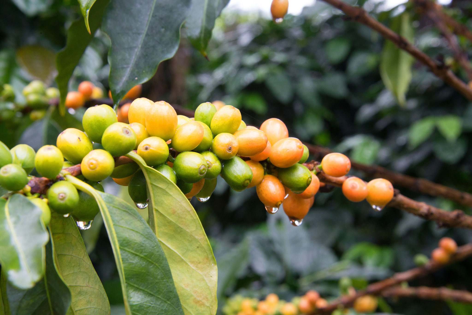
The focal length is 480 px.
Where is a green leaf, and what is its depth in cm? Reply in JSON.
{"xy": [398, 60], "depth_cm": 47.7}
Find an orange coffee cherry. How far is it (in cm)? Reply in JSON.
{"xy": [250, 141], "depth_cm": 21.1}
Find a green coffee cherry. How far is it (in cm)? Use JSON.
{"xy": [63, 197], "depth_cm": 17.8}
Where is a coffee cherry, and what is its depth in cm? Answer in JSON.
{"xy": [161, 120], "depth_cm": 20.4}
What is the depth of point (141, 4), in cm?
26.3
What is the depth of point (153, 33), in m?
0.259
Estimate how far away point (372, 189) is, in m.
0.246
